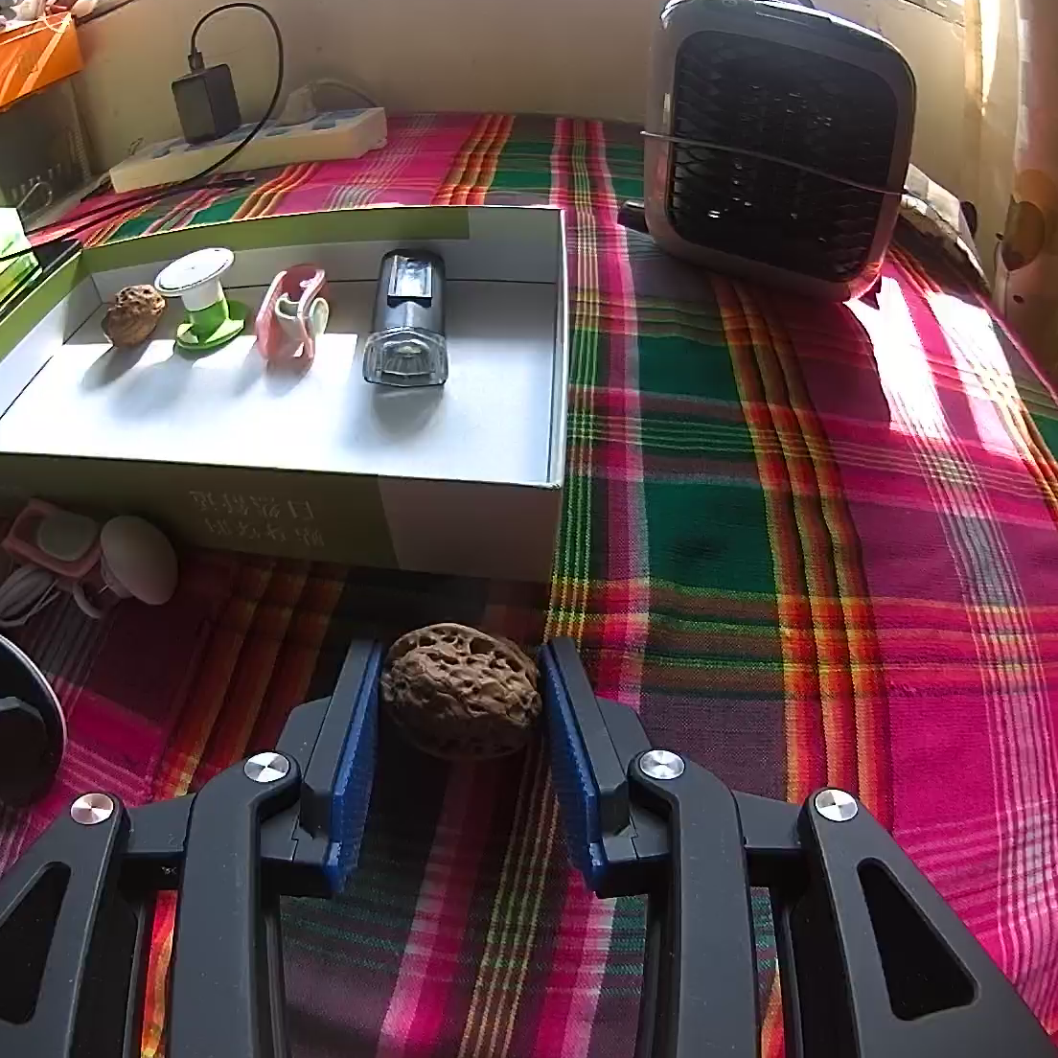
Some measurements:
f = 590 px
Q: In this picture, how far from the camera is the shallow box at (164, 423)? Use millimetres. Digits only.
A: 193
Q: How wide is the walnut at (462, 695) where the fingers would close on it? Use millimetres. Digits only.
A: 30
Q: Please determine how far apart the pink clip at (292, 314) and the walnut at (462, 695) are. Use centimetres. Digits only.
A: 16.5
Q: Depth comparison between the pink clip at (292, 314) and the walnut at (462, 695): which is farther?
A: pink clip
